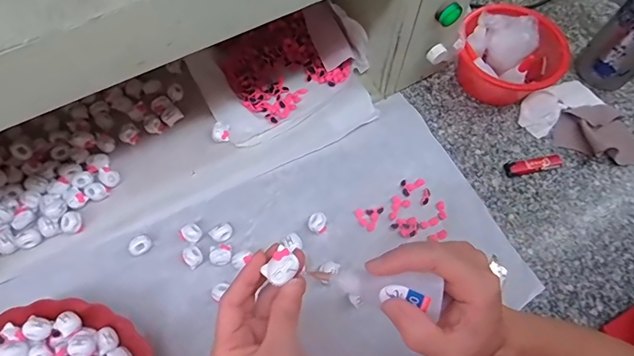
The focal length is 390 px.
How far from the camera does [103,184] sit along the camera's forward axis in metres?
0.490

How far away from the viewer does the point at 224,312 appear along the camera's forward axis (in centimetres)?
27.8

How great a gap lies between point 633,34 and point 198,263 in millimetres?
628

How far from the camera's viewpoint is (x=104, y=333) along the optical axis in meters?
0.423

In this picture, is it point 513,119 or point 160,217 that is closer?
point 160,217

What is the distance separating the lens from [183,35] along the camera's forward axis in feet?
1.001

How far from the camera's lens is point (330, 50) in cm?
56.3

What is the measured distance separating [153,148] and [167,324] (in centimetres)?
22.7

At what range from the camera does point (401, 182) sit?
0.523 metres

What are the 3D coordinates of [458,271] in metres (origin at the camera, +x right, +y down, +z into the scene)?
(0.087, 0.057, 0.241)

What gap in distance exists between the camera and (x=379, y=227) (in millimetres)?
501

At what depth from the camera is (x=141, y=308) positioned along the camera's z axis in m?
0.455

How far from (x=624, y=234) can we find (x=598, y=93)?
227 mm

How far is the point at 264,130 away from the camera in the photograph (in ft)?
1.751

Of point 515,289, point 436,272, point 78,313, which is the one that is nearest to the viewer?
point 436,272

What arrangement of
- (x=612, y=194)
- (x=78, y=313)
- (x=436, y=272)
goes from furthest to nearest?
(x=612, y=194) > (x=78, y=313) > (x=436, y=272)

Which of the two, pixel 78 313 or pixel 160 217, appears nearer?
pixel 78 313

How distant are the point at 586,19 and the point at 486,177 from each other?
0.365 meters

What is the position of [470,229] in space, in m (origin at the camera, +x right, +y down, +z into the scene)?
(0.197, 0.066, 0.503)

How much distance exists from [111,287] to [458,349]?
0.399 metres

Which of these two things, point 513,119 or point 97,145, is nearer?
point 97,145

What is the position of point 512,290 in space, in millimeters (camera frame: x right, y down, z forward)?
(236, 136, 474)

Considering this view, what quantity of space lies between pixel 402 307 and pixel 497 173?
1.200 ft
